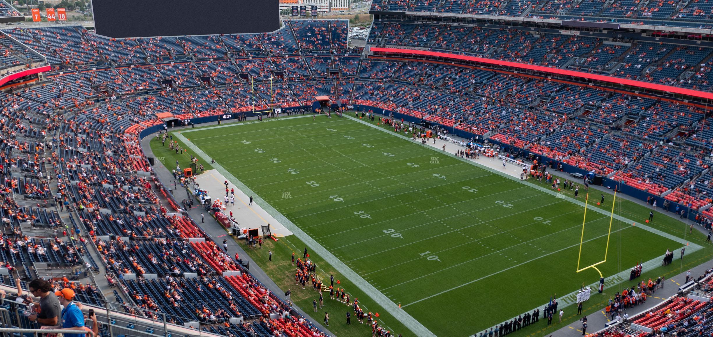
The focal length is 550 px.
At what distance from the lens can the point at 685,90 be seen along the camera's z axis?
4294 centimetres

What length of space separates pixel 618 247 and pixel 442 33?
4298 cm

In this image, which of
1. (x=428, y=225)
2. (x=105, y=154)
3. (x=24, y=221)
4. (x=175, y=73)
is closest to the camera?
(x=24, y=221)

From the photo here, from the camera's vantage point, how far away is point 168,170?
4284 centimetres

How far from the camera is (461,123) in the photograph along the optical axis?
55.4m

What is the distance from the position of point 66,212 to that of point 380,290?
16.1 metres

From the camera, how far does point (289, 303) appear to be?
24891 mm

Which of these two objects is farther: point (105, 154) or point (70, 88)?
point (70, 88)

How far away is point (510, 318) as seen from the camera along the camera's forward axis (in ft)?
78.9

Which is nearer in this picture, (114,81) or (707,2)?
(707,2)

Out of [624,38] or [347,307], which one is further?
[624,38]

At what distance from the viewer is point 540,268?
28344 millimetres

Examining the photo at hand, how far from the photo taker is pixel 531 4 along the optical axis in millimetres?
59625

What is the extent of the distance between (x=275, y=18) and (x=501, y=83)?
102 feet

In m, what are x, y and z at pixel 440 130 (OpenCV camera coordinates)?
(8.49, -3.83, 55.28)

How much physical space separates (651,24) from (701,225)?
21432 mm

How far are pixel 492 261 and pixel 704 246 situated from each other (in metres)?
12.7

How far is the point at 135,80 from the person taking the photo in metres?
60.5

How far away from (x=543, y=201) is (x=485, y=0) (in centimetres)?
3475

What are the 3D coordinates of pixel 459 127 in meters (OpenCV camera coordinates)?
(10.29, -4.12, 54.88)

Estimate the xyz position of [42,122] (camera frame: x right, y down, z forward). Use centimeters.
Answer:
(-2375, -345, 4153)

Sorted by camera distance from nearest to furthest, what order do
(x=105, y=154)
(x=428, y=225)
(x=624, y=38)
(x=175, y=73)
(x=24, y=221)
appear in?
1. (x=24, y=221)
2. (x=428, y=225)
3. (x=105, y=154)
4. (x=624, y=38)
5. (x=175, y=73)

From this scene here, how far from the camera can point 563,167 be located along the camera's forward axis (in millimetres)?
43812
